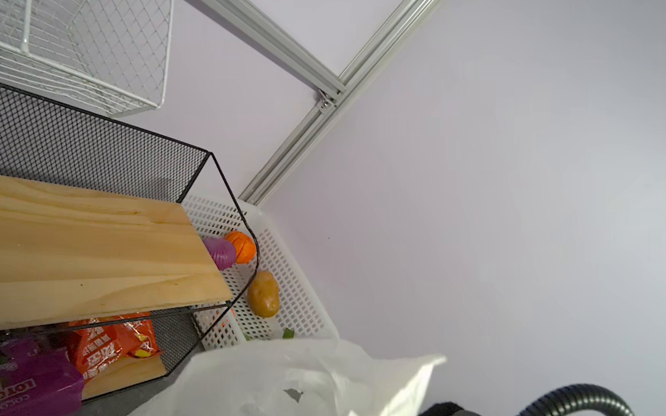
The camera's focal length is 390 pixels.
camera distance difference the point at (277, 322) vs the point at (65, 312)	0.46 metres
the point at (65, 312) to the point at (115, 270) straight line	0.07 metres
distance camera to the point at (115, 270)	0.39 metres
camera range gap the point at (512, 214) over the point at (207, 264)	0.16 metres
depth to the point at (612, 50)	0.62 metres
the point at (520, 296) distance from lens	0.64 metres
